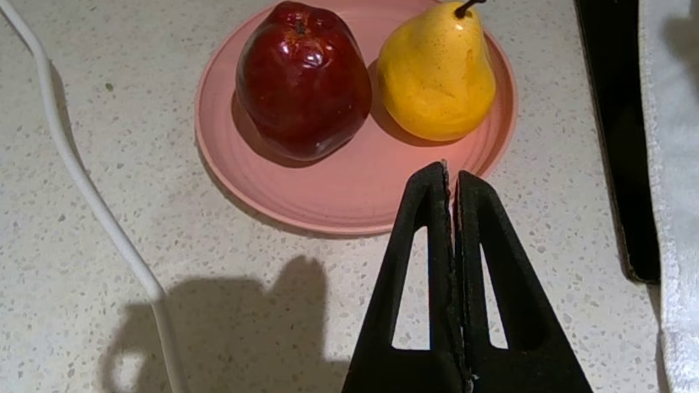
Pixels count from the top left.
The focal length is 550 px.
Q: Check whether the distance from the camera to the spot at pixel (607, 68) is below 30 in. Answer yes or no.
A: Yes.
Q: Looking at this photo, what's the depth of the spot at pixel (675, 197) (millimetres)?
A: Approx. 308 mm.
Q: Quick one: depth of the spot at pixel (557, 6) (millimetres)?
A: Approx. 407 mm.
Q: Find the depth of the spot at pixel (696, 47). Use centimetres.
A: Approx. 36.6 cm.
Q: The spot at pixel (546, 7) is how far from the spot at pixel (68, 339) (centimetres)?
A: Approx. 37.9 cm.
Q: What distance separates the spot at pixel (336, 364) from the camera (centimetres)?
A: Approx. 27.5 cm.
